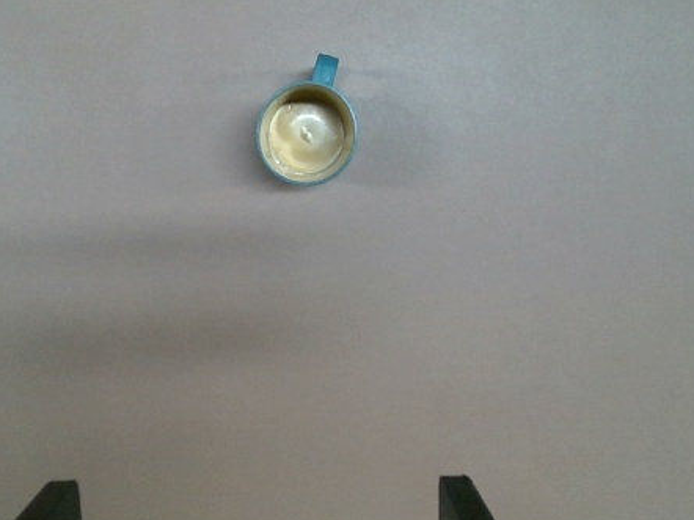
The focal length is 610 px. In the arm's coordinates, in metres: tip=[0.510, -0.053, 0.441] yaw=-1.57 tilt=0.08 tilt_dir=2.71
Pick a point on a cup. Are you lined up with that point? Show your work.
Cup: at (305, 135)
Where the gripper would land: (303, 240)
Gap right in the image ≈ 0.004 m
Gap up in the image ≈ 0.102 m
Image right, in the arm's axes = (cos(yaw), sin(yaw)) = (cos(-1.57), sin(-1.57)) = (0.001, -1.000)
Image up, in the arm's axes = (-sin(yaw), cos(yaw)) = (1.000, 0.001)
Move = gap right × image right + gap up × image up = 0.004 × (0.001, -1.000) + 0.102 × (1.000, 0.001) = (0.102, -0.004) m
Target = tip + move = (0.510, -0.053) + (0.102, -0.004) = (0.612, -0.057) m
Length of the move = √(0.102² + (-0.004)²) = 0.102 m
Lined up (within 0.02 m)? 0.102 ≥ 0.02, so no
